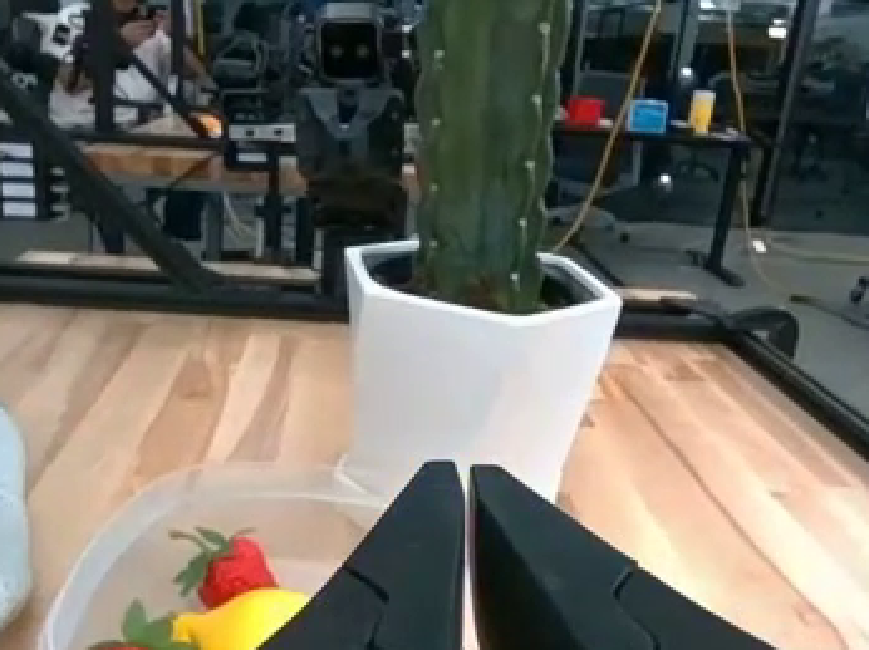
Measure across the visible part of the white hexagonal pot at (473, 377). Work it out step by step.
True span ≈ 12.8 cm
Edge pixels: (352, 366), (598, 373)
Span in the image = √((598 − 352)² + (373 − 366)²) = 246 px
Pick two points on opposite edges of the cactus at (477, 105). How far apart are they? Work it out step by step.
True span ≈ 6.4 cm
Edge pixels: (418, 99), (552, 113)
Span in the image = √((552 − 418)² + (113 − 99)²) = 135 px
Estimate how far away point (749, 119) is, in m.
4.72
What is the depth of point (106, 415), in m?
0.55
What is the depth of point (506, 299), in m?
0.42
